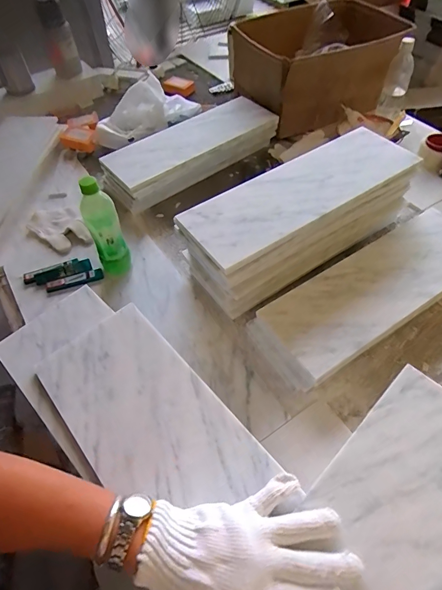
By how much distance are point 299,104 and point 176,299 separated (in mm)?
655

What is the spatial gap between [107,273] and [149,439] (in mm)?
434

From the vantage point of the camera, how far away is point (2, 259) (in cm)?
83.1

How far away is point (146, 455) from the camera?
0.403 meters

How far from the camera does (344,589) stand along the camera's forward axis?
0.313 metres

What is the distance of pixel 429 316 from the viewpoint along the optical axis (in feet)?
2.268

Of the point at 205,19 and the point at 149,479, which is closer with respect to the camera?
the point at 149,479

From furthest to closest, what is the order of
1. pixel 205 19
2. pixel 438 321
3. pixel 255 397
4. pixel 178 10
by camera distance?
pixel 205 19 > pixel 178 10 > pixel 438 321 > pixel 255 397

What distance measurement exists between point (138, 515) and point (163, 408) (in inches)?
5.37

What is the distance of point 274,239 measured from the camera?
0.588m

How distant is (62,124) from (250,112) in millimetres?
548

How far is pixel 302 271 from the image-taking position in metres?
0.735

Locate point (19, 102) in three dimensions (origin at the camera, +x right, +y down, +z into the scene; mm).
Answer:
(-650, -618, 1196)

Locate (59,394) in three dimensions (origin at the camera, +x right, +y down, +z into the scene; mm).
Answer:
(-194, 119, 446)

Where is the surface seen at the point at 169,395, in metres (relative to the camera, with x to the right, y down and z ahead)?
(-0.063, 0.122, 0.451)

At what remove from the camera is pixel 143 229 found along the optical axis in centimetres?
90.7

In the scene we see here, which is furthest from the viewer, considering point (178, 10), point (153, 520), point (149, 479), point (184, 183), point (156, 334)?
point (178, 10)

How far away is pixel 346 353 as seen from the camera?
1.926 feet

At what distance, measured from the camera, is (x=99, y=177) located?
0.954 metres

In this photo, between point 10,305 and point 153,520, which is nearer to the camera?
point 153,520

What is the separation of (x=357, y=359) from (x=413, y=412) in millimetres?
244

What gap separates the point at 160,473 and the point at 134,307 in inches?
8.82

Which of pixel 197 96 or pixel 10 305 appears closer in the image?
pixel 10 305
